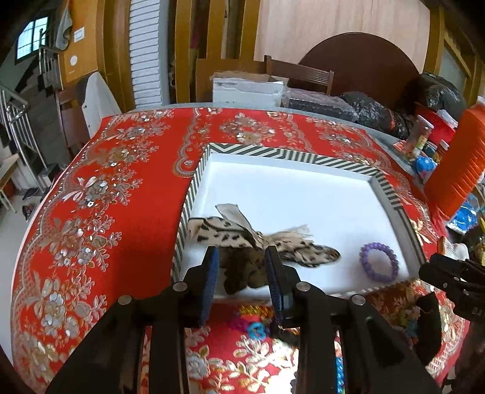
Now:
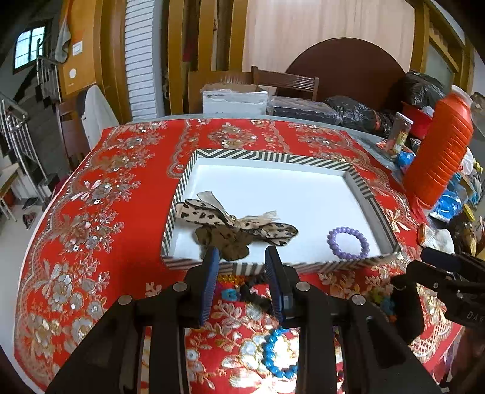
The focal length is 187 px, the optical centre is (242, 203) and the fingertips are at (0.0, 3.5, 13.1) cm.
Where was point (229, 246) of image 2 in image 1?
[257, 272]
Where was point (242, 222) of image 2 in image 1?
[272, 242]
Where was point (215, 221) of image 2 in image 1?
[241, 242]
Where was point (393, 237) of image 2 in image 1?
[423, 255]
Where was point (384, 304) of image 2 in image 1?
[410, 327]
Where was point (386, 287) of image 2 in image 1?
[413, 309]
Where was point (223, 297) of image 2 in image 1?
[249, 334]
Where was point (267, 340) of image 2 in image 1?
[295, 375]
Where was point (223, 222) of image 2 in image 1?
[251, 244]
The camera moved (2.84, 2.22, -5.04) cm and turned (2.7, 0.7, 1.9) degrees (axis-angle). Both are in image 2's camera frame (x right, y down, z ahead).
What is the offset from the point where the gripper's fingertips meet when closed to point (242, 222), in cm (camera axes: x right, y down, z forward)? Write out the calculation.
Same point in image 1: (272, 242)
Lens distortion: small
With the camera's turn undone = (272, 242) rotated by (-2.7, -0.7, -1.9) degrees = (271, 250)
Disparity in x = 271 - 242 = 29 px
Pixels from centre = 271 - 242 = 29 px
Depth = (focal length · move right - pixels from centre · move ahead) / disparity = (187 · 2.84 - 29 · (-5.04)) / 29 = (531.08 - (-146.16)) / 29 = 677.24 / 29 = 23.4 cm
Right of the camera = (x - centre x) · depth / focal length = (242 - 242) · 23.4 / 187 = 0.0 cm
Down from the camera = (y - centre y) · depth / focal length = (222 - 203) · 23.4 / 187 = 2.4 cm
From the fingertips = (right, down, depth) - fingertips = (0.0, 2.4, 23.4) - (0.0, 3.5, 13.1) = (0.0, -1.1, 10.3) cm
Would closing now pinch that exact spot? no
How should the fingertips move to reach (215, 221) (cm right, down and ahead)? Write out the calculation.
Same point in image 1: (241, 242)
Lens distortion: small
With the camera's turn undone = (241, 242) rotated by (-2.7, -0.7, -1.9) degrees = (240, 251)
Disparity in y = 251 - 221 = 30 px
Pixels from centre = 251 - 203 = 48 px
Depth = (focal length · move down - pixels from centre · move ahead) / disparity = (187 · 2.22 - 48 · (-5.04)) / 30 = (415.14 - (-241.92)) / 30 = 657.06 / 30 = 21.9 cm
Right of the camera = (x - centre x) · depth / focal length = (215 - 242) · 21.9 / 187 = -3.2 cm
Down from the camera = (y - centre y) · depth / focal length = (221 - 203) · 21.9 / 187 = 2.1 cm
From the fingertips = (right, down, depth) - fingertips = (-3.2, 2.1, 21.9) - (0.0, 3.5, 13.1) = (-3.2, -1.4, 8.8) cm
Would closing now pinch that exact spot? no
